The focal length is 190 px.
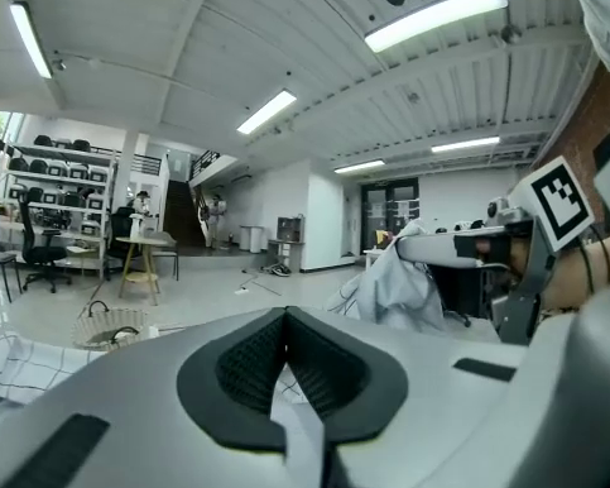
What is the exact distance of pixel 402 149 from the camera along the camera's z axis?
363.8 cm

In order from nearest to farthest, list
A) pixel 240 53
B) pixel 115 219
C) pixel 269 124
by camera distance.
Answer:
pixel 240 53
pixel 115 219
pixel 269 124

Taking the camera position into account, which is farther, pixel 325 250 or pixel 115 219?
pixel 325 250

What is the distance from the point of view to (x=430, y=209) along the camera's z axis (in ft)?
15.84

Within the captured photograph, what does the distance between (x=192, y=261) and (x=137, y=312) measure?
3.15 meters

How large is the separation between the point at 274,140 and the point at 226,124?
39.85 inches

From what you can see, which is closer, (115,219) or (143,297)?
(143,297)

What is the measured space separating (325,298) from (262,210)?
369.3 cm

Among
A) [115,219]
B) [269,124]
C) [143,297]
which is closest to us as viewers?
[143,297]

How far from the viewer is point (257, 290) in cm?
301.3

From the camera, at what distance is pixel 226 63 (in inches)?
62.27

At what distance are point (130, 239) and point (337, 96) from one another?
10.760 ft

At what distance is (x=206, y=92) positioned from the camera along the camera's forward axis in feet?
6.27

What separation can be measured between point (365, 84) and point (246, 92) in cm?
168.1

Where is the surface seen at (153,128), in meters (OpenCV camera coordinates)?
(-2.905, -2.170, 2.582)

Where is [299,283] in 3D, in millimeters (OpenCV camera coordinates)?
(-92, 769, 3680)

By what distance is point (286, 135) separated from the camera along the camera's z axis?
324.9 cm

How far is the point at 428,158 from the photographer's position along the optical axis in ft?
12.87

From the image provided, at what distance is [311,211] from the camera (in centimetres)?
460.1

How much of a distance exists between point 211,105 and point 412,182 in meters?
5.41

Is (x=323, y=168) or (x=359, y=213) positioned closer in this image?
(x=323, y=168)

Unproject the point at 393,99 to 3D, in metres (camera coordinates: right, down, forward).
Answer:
(1.390, -2.103, 2.270)

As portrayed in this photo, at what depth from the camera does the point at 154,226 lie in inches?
182.84
